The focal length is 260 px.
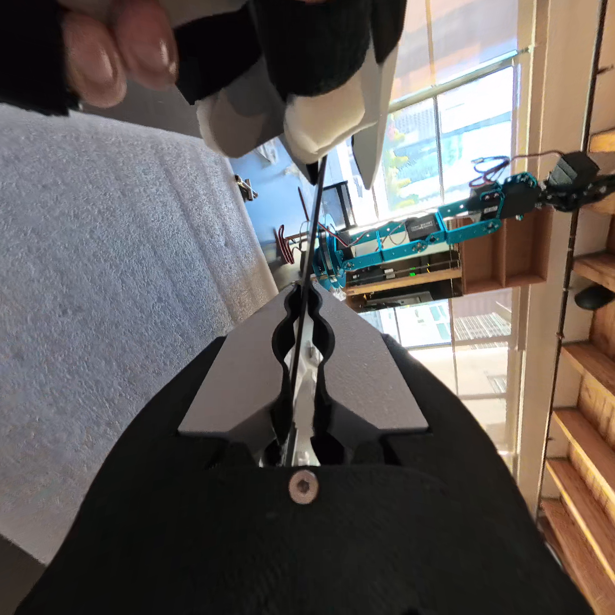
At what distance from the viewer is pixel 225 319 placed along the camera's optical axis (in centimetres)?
23.4

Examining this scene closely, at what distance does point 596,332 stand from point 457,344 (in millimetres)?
1520

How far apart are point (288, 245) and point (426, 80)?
3461 millimetres

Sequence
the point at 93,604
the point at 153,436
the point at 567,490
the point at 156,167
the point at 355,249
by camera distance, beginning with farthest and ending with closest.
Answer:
the point at 567,490, the point at 355,249, the point at 156,167, the point at 153,436, the point at 93,604

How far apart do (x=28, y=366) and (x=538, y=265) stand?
3931mm

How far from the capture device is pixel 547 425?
3.72 meters

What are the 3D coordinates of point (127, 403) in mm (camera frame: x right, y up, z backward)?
(-99, -53, -142)

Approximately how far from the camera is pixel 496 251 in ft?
9.66

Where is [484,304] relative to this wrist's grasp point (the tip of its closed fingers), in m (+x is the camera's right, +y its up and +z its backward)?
(2.437, 0.033, -3.405)

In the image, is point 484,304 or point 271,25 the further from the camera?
point 484,304

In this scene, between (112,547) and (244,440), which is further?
(244,440)

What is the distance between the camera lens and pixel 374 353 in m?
0.09

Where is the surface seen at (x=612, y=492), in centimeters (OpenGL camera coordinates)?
(346.3, -210.1, -292.5)

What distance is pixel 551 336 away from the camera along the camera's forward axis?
11.063 feet

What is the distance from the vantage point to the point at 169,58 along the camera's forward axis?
0.09 meters

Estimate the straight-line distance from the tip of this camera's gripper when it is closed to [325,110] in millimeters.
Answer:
83

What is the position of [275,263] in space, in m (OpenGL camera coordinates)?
(-0.045, 0.063, -0.366)

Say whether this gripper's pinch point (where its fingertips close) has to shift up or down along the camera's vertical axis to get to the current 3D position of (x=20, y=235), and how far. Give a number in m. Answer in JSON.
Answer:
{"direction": "up", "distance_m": 0.018}

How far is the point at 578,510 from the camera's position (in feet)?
12.27

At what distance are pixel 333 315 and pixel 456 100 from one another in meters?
3.78

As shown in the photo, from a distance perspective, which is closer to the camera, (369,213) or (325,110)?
(325,110)

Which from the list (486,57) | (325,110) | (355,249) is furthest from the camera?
(486,57)

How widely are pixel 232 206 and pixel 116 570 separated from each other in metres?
0.29

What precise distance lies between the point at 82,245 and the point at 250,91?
114 millimetres

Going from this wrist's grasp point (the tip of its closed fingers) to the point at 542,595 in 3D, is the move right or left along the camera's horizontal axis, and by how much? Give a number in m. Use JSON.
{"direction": "right", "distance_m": 0.037}

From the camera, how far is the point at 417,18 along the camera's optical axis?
8.197 feet

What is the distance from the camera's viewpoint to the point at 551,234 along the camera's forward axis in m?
2.81
